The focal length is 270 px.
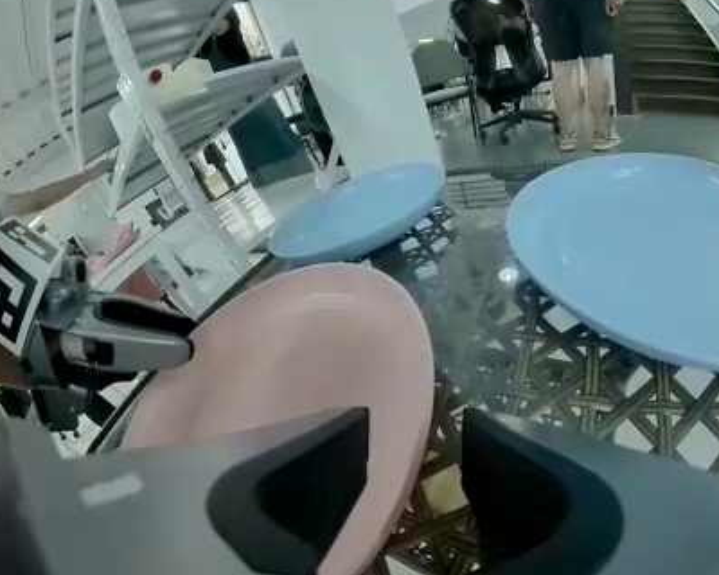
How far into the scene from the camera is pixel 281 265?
15.62 inches

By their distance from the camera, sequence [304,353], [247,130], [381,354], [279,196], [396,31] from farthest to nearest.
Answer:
[247,130], [279,196], [396,31], [304,353], [381,354]

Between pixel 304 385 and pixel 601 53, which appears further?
pixel 601 53

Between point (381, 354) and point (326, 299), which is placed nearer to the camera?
point (381, 354)

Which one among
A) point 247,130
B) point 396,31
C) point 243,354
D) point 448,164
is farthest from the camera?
point 448,164

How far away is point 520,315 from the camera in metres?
0.162

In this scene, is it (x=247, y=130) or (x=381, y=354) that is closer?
(x=381, y=354)

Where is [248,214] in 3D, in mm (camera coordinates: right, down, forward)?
(-404, -258, 979)

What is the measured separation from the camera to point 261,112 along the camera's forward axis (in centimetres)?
124.5

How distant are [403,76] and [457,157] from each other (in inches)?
42.36

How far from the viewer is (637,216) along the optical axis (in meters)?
0.154

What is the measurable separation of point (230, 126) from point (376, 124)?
3.280 ft

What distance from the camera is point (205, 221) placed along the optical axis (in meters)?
0.591

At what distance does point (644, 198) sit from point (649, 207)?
0.044 feet

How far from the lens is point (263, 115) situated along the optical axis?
125.5 centimetres

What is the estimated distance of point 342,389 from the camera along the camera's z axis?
15.0 centimetres

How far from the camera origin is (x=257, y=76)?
0.722 metres

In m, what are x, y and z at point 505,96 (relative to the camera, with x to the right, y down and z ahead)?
(0.863, -1.231, 1.348)

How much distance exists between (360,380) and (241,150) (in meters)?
1.591

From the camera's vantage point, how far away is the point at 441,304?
0.205 m

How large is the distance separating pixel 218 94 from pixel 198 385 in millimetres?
870

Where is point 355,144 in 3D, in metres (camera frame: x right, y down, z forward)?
(-0.026, -0.419, 0.765)
